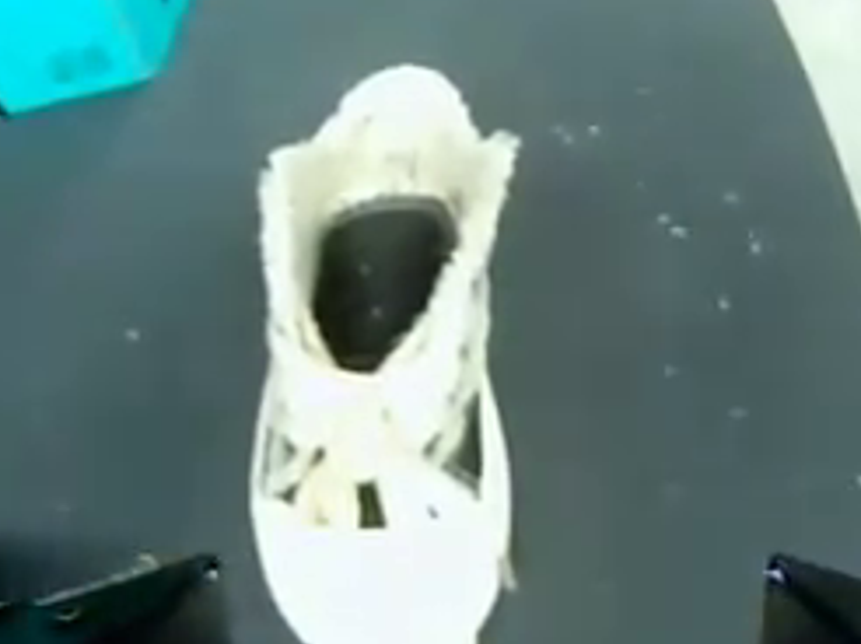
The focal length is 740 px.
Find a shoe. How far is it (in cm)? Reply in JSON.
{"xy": [379, 449], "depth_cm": 23.0}
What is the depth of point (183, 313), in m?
0.343
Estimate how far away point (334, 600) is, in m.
0.234
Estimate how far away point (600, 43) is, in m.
0.420
